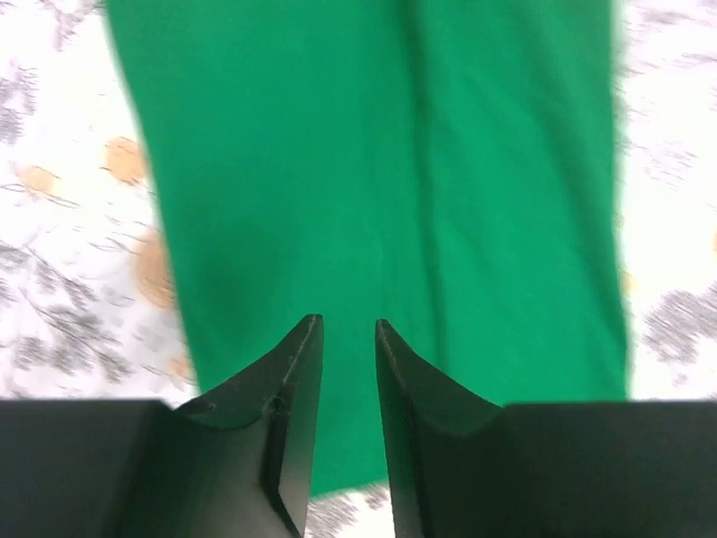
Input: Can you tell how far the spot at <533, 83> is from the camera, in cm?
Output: It's about 20.7 cm away.
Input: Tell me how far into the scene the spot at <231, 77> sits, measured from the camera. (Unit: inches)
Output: Roughly 7.4 in.
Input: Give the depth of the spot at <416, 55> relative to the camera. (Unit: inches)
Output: 7.7 in, roughly.
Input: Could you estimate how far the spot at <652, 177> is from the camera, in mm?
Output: About 239 mm from the camera.
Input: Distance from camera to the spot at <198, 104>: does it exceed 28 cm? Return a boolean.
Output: False
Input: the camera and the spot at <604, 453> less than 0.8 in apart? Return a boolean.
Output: False
